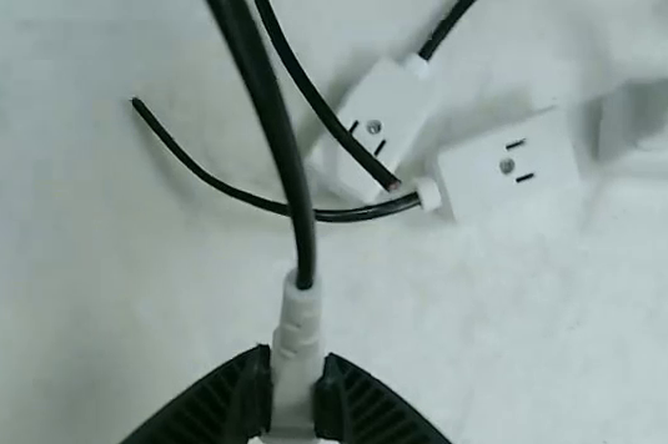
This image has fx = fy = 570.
Let me check the distance from the white outlet socket block near (513, 156) to the white table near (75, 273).
=> 18 cm.
What's the biggest dimension of the white outlet socket block?
=> 5 cm.
Exceeds 6 cm in width: the white outlet socket block?
=> No.
